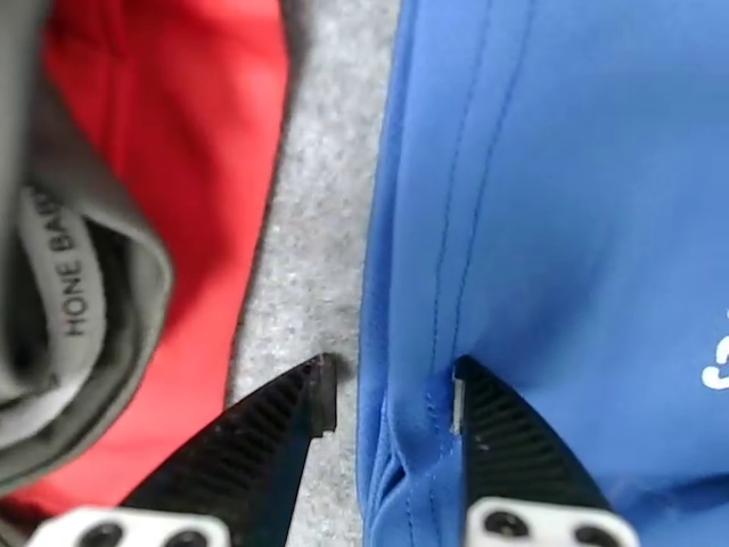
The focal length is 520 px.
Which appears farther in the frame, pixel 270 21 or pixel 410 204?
pixel 410 204

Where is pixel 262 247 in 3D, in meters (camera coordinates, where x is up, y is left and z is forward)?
(0.004, 0.019, 0.108)

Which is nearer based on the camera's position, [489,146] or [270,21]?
[270,21]

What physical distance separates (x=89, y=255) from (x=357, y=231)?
0.049 m

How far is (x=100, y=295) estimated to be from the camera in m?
0.090

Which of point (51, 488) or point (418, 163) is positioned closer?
point (418, 163)

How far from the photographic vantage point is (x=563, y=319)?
113 mm

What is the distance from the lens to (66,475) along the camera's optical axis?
13.6cm

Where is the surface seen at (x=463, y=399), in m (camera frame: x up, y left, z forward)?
(-0.026, -0.022, 0.104)

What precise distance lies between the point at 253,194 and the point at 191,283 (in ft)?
0.078

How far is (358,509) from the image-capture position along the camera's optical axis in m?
0.149

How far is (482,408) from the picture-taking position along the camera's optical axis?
0.325ft

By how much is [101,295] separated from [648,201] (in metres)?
0.102

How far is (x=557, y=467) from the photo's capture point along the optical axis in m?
0.084

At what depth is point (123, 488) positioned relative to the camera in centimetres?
13.9

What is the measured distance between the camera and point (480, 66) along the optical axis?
8.8 cm
